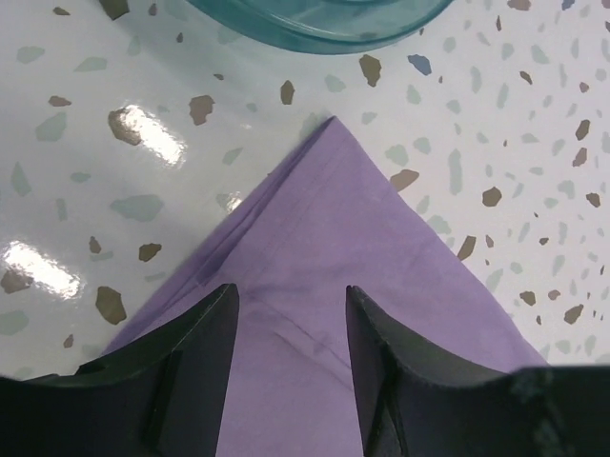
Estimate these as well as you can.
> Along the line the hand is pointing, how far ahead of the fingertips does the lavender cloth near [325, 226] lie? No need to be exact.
~7 centimetres
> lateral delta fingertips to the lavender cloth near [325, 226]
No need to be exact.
2 centimetres right
